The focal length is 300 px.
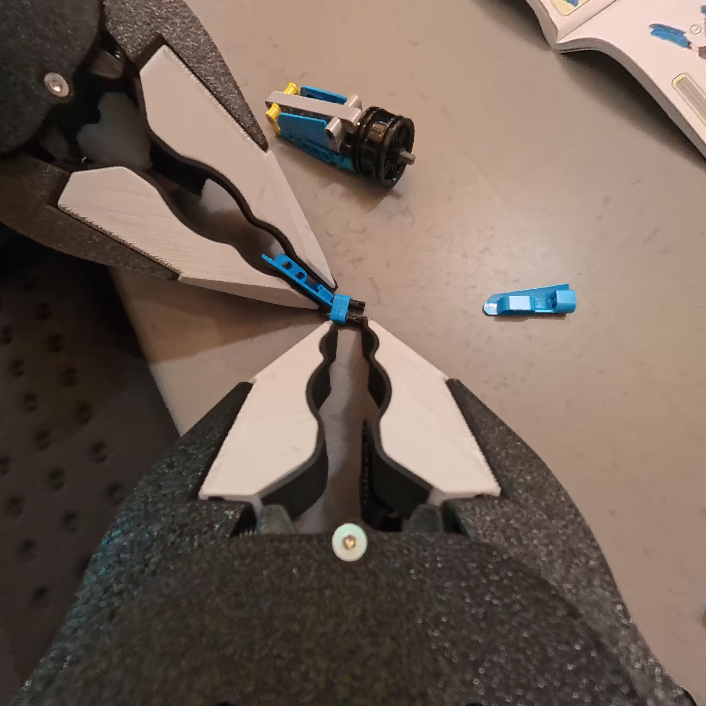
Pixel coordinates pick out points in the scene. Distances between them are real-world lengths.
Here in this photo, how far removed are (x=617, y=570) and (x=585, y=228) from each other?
0.507 feet

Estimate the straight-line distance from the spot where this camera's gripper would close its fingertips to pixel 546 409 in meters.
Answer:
0.10

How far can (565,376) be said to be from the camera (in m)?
0.14

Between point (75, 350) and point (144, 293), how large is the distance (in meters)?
0.04

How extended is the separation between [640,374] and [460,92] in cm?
18.0

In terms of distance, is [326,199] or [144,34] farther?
[326,199]

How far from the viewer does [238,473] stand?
0.07 m

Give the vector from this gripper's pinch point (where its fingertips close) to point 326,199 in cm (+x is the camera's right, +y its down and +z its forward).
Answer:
(-1.5, -7.5, 2.1)

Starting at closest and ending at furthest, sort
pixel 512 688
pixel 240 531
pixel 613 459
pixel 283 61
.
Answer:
1. pixel 512 688
2. pixel 240 531
3. pixel 613 459
4. pixel 283 61

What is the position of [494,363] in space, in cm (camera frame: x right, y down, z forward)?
(6.8, 0.5, 14.3)

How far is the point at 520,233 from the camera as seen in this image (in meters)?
0.15

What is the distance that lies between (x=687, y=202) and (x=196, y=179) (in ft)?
0.77

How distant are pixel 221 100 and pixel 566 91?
0.18 metres

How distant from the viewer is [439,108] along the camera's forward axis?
0.17m

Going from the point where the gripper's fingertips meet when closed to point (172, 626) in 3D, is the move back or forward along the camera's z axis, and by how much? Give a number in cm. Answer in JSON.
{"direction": "back", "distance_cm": 11.0}

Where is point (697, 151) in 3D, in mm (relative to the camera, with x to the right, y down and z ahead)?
(172, -101, 148)

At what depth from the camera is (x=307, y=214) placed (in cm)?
17.3

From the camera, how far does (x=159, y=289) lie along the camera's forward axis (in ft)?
0.58

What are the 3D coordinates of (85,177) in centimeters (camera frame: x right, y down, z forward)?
(-9.0, -5.9, 10.0)

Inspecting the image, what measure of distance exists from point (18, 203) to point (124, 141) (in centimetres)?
4.3

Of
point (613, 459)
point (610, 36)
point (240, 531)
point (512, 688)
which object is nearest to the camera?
point (512, 688)

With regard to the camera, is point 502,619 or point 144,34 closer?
point 502,619

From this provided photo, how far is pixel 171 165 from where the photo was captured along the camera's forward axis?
0.13 meters

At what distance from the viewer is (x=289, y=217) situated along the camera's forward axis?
0.13 m

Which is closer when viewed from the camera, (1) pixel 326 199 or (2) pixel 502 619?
(2) pixel 502 619

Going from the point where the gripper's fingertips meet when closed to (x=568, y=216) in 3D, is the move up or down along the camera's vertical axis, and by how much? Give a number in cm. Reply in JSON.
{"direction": "up", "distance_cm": 5.5}

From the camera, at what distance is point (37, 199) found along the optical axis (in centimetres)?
9.7
